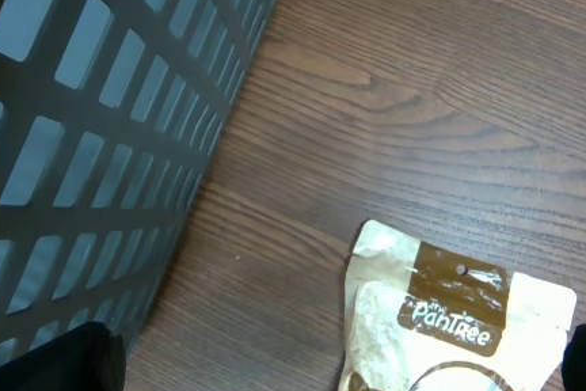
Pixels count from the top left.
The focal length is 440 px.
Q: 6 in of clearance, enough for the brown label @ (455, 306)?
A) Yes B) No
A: A) Yes
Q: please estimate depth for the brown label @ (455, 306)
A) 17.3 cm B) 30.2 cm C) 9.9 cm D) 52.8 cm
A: B) 30.2 cm
